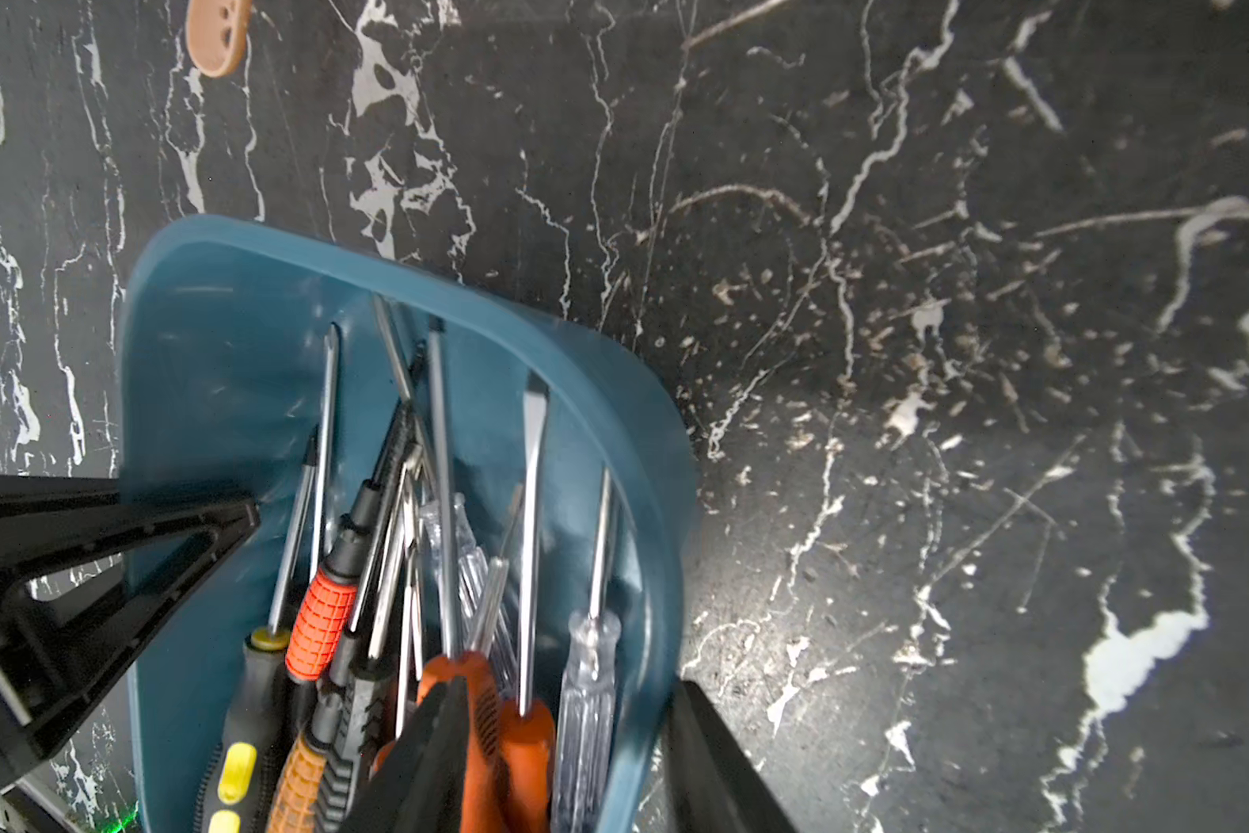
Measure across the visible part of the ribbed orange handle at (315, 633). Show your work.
Physical size ≈ 3.6 cm
Edge pixels: (298, 679), (336, 581)
Size in the image = √((336 − 298)² + (679 − 581)²) = 105 px
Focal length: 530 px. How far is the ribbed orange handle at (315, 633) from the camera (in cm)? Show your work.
Depth = focal length × physical size ÷ size in the image = 530 × 3.6 ÷ 105 = 18.2 cm
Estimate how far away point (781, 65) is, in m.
0.127
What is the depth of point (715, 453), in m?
0.151
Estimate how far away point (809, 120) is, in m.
0.127
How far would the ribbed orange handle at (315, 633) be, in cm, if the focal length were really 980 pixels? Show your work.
Depth = focal length × physical size ÷ size in the image = 980 × 3.6 ÷ 105 = 33.6 cm
